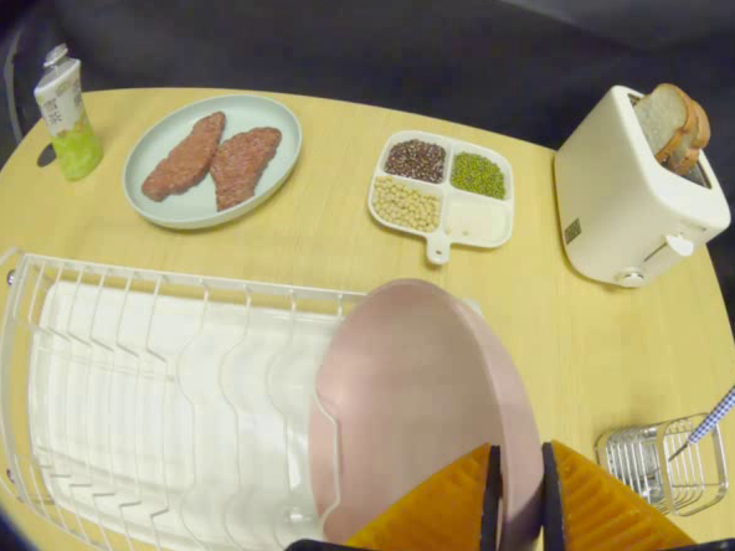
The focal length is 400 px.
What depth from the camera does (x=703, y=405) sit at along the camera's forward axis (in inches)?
13.60

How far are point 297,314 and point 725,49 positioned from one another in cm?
72.6

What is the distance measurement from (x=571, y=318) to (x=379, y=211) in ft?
0.83

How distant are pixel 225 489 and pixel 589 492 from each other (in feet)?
0.96

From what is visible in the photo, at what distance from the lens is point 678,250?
0.984 ft

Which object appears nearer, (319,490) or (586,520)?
(586,520)

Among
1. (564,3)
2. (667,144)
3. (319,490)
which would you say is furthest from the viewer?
(564,3)

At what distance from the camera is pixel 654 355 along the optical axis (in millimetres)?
379

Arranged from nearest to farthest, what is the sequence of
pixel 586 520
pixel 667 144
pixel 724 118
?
pixel 586 520 → pixel 667 144 → pixel 724 118

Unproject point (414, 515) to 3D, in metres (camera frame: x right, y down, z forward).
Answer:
(0.006, 0.075, 0.092)

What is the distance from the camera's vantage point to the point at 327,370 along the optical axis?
0.948 ft

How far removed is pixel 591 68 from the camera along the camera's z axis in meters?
0.46

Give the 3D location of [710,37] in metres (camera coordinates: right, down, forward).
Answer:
(0.445, -0.442, 0.324)

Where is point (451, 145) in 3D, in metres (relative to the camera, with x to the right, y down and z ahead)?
(0.097, -0.194, 0.489)

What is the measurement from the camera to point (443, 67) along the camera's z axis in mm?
517

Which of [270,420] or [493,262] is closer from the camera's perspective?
[270,420]

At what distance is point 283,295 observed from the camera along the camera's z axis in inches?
14.27

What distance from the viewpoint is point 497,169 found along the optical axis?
480 millimetres

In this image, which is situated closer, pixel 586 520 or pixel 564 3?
pixel 586 520

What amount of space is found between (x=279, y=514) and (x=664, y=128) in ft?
1.78

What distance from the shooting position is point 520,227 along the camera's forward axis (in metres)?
0.46

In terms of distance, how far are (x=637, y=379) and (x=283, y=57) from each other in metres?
0.71

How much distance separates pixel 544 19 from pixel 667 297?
1.605 ft
